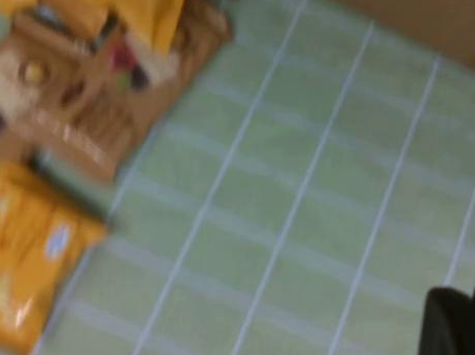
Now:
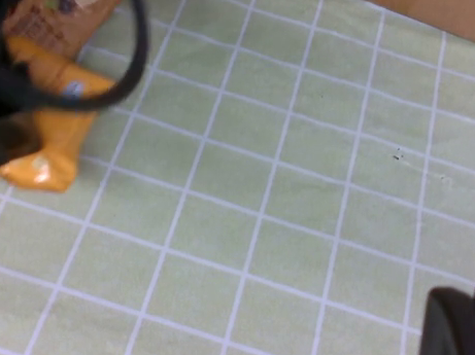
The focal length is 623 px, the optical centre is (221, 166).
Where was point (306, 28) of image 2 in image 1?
[411, 111]
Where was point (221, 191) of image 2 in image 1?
[290, 319]
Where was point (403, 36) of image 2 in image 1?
out of view
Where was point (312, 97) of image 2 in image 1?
[408, 204]
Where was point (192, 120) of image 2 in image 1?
[266, 226]
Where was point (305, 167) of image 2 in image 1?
[390, 295]
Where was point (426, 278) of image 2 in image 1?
out of view
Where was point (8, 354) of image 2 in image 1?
out of view
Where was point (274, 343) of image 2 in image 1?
out of view
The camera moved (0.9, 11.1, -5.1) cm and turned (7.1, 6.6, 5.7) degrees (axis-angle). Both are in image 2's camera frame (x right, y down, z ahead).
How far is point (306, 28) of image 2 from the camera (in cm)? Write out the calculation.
In image 1: (411, 111)
Lens distortion: small
Corrected for the turn = (411, 111) rotated by (-7.1, -6.6, -5.7) degrees = (332, 174)
Parallax in y = 174 - 28 = 146 px
Pixels from centre = 174 - 166 = 8 px
Depth = (focal length * move down - pixels from centre * move ahead) / parallax = (623 * 11.1 - 8 * (-5.1)) / 146 = (6915.3 - (-40.8)) / 146 = 6956.1 / 146 = 47.6 cm
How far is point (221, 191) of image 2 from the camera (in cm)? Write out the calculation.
In image 1: (290, 319)
Lens distortion: small
Corrected for the turn = (290, 319) rotated by (-7.1, -6.6, -5.7) degrees = (238, 398)
Parallax in y = 398 - 191 = 207 px
Pixels from centre = 398 - 166 = 232 px
Depth = (focal length * move down - pixels from centre * move ahead) / parallax = (623 * 11.1 - 232 * (-5.1)) / 207 = (6915.3 - (-1183.2)) / 207 = 8098.5 / 207 = 39.1 cm
